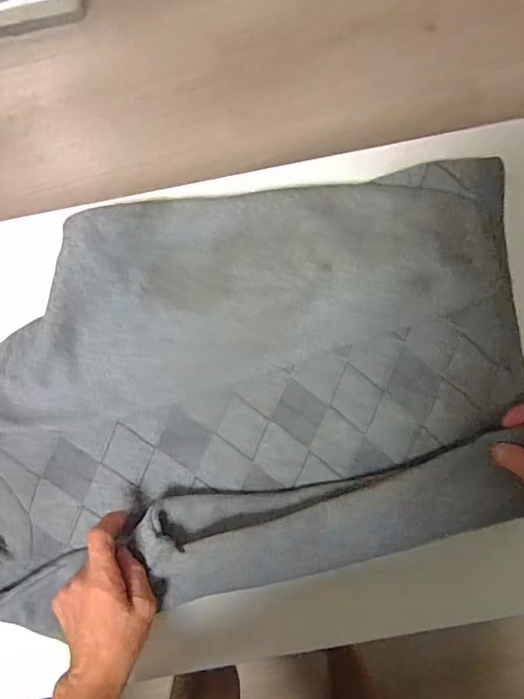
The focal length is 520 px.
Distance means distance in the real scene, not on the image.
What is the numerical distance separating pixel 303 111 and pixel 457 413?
699 mm

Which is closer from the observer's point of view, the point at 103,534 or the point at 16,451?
the point at 103,534

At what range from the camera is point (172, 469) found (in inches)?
20.03

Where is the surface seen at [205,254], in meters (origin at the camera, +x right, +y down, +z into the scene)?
(-0.052, -0.084, 0.486)

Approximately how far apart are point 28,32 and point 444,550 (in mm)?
964

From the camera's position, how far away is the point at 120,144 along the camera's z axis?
938 mm

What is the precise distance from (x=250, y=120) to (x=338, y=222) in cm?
60.1

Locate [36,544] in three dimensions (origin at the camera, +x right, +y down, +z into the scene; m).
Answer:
(-0.228, 0.198, 0.496)

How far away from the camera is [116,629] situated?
39.7 cm

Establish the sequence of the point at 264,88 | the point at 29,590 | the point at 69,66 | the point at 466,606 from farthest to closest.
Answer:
the point at 264,88 > the point at 69,66 > the point at 466,606 > the point at 29,590

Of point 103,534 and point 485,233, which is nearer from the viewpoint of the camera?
point 103,534

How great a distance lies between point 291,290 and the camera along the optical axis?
493 mm

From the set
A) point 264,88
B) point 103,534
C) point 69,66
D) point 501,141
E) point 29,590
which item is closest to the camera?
point 103,534

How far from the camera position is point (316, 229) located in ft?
1.577

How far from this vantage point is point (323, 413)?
51.7 centimetres

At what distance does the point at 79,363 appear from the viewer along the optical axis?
479 millimetres

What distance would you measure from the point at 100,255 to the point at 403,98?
2.446 ft

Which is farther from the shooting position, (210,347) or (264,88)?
(264,88)

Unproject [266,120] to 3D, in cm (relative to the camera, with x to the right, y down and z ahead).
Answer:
(0.5, -40.3, 100.2)

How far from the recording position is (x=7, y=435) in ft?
1.579

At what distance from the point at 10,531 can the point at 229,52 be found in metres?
0.836

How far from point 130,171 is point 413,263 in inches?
25.10

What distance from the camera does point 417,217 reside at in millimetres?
482
